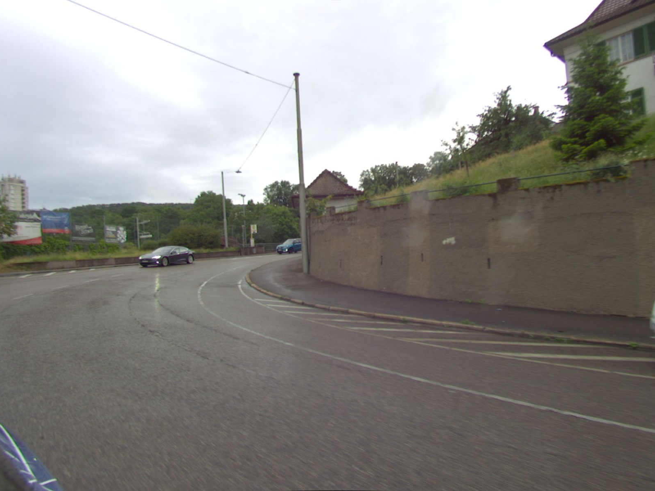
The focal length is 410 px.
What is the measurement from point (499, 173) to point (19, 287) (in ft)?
76.1

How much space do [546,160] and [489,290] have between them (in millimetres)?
6839

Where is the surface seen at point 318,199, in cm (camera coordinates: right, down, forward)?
(-51, -264, 2431)

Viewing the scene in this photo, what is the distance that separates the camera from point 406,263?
13.5 m

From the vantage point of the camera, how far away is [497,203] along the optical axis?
1112 cm

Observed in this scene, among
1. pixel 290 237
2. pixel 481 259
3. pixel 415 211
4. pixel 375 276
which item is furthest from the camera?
pixel 290 237

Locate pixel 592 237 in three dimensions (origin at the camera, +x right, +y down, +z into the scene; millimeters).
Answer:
(6258, -183, 9485)

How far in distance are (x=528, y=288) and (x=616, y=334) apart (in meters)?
2.64

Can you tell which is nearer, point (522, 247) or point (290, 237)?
point (522, 247)

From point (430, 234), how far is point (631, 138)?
7394 mm

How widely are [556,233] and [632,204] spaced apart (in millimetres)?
1665

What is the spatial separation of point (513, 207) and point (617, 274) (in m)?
2.83

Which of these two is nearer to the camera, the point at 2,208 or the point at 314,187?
the point at 314,187

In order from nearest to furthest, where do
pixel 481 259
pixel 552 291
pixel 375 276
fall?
pixel 552 291, pixel 481 259, pixel 375 276

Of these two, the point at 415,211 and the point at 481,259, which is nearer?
the point at 481,259

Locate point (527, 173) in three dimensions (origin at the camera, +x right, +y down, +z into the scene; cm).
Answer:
(752, -263, 1513)

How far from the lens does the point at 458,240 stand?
11932 mm

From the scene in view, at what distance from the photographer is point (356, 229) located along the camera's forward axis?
16.1 metres

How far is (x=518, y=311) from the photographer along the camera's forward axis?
33.8 ft

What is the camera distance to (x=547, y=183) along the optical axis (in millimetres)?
12214

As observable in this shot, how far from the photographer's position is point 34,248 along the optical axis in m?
38.2

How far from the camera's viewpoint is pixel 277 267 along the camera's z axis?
31.6m

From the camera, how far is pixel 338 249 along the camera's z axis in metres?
17.4
